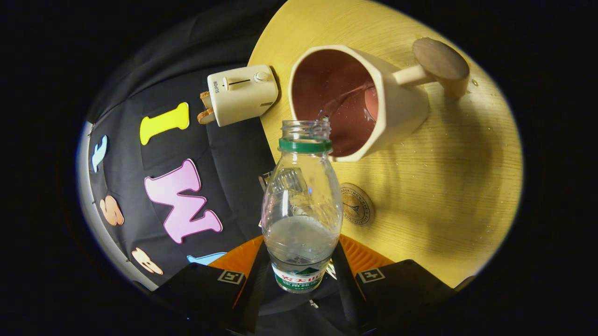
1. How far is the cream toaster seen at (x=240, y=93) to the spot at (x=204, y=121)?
16.2 centimeters
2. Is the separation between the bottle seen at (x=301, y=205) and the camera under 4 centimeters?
No
